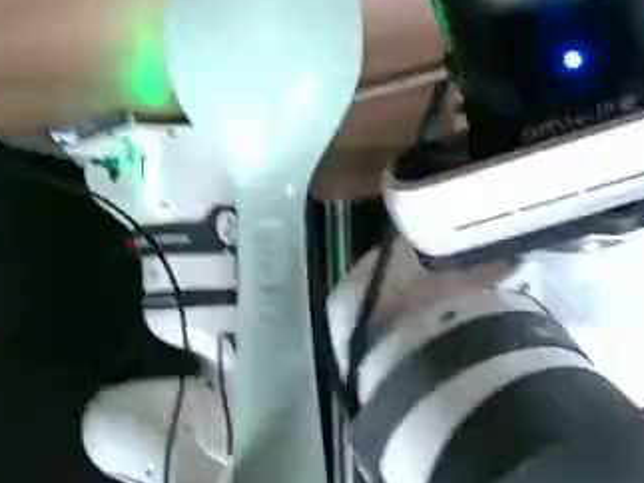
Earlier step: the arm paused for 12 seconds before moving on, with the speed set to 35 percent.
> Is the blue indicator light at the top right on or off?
The blue indicator light is on.
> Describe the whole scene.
A pale green spoon fills the middle of the view, with its bowl toward the top. Around it are white and dark pieces of robotic-looking equipment and some black cables. A blue light glows on a dark device at the top right, and there is a brown surface behind.
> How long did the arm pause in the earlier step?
12 seconds
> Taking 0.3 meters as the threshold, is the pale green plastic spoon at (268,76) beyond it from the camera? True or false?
false
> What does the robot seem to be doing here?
Handling a spoon
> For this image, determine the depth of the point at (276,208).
roughly 0.155 meters
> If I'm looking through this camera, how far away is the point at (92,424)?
roughly 0.824 meters
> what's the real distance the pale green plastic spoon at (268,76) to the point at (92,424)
roughly 0.743 meters
